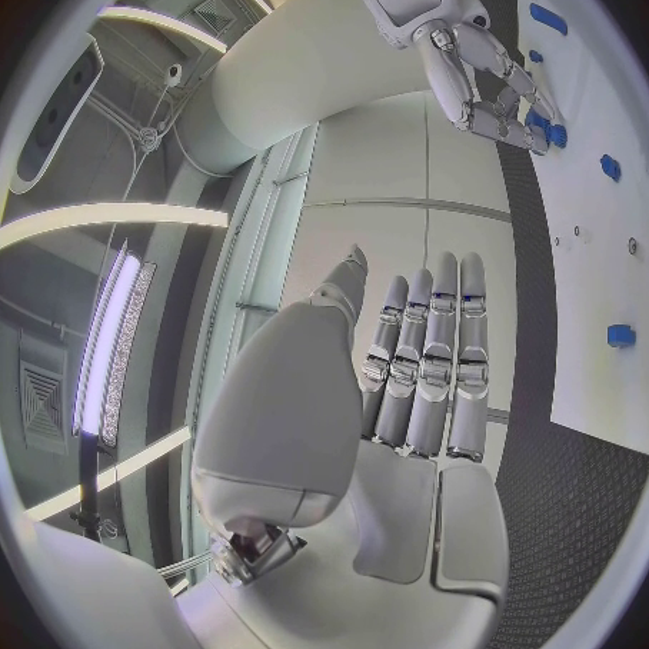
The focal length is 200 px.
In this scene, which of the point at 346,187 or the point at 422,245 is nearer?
the point at 422,245

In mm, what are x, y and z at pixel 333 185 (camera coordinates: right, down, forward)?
(54, -732, 1154)

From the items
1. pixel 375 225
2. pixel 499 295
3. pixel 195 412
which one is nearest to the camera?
pixel 499 295

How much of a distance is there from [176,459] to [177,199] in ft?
6.47

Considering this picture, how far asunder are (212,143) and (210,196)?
0.55 metres

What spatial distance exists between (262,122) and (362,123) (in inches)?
28.80

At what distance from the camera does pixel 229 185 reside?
1.73 metres

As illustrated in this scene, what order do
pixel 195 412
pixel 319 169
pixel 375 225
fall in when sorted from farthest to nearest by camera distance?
pixel 195 412 → pixel 319 169 → pixel 375 225

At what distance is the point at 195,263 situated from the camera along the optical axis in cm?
164.5

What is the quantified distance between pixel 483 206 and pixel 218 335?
213.0 cm

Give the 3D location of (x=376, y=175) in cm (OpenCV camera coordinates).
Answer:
(30.8, -72.7, 102.2)

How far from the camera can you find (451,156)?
0.82 m

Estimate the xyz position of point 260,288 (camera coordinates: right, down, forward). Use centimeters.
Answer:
(-62.1, -28.4, 183.6)

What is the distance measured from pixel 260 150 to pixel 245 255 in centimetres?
81.5

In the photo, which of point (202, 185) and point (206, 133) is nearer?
point (206, 133)

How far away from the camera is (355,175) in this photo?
1090 millimetres

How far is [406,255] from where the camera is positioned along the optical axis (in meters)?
0.91

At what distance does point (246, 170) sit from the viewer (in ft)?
5.26

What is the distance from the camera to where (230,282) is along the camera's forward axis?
1718 millimetres

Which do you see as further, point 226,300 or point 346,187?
point 226,300

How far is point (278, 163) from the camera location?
1863 millimetres

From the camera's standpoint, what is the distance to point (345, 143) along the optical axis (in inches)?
45.52

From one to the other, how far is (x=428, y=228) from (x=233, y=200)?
167.0cm
